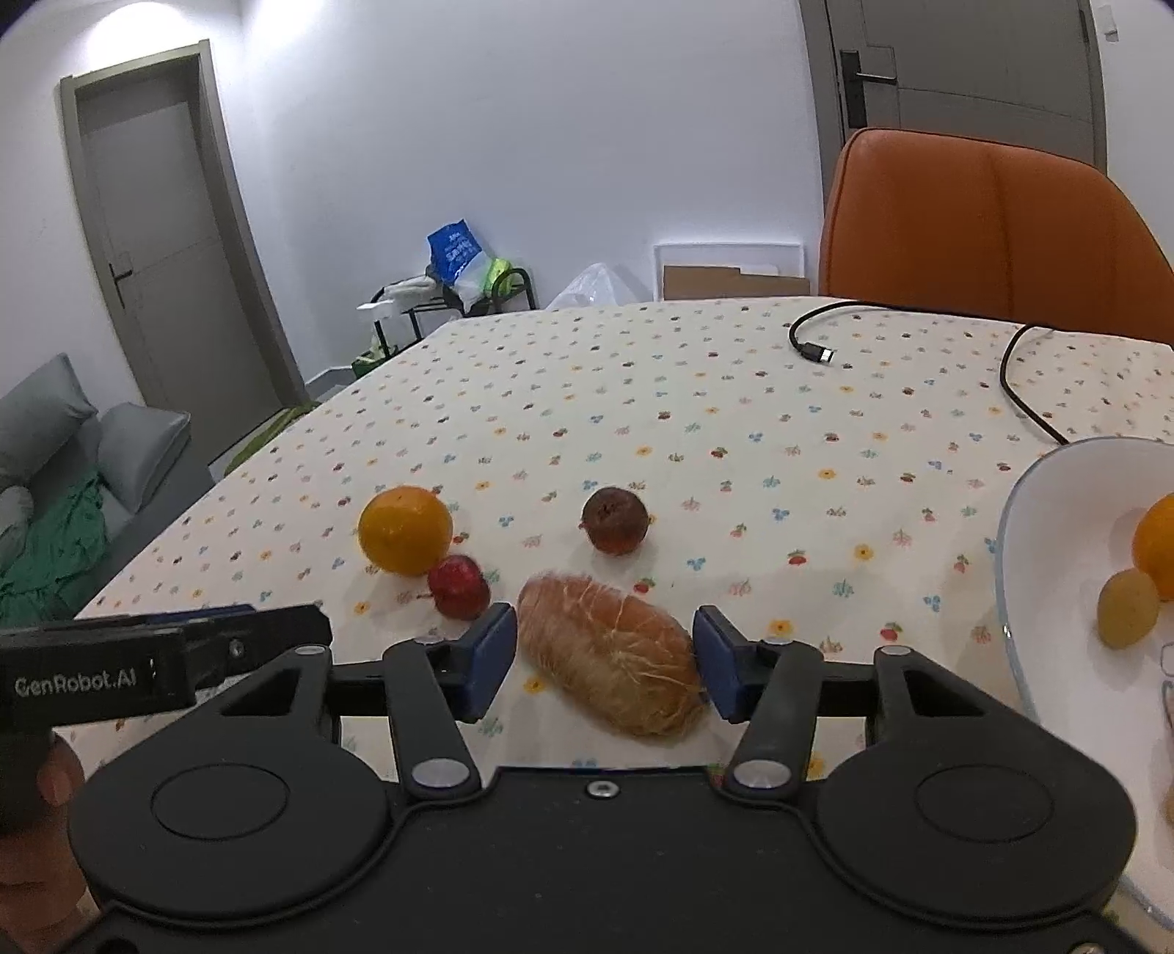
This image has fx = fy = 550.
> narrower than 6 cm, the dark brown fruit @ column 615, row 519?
yes
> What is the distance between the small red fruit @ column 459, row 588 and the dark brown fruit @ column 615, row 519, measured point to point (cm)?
6.2
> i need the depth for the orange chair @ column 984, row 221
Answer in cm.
41.5
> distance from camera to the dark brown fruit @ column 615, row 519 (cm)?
20.3
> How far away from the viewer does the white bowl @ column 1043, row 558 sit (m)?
0.133
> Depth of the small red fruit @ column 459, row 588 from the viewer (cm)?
18.5
